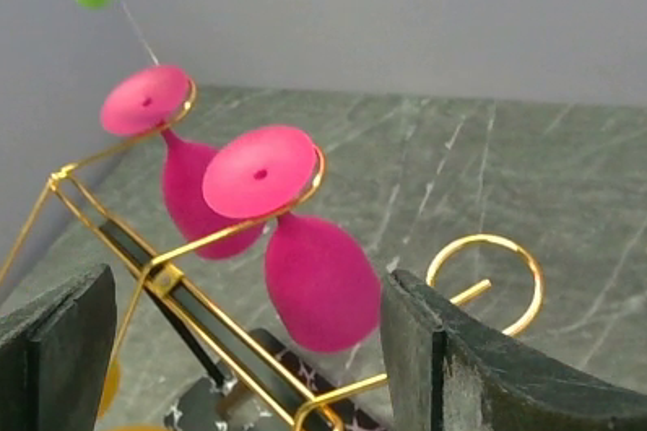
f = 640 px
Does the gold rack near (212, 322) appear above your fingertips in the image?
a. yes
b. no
b
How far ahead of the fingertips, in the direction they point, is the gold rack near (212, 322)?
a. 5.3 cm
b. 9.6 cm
b
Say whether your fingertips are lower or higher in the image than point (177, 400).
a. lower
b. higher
b
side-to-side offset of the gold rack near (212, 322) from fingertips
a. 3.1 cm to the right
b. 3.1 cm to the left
b
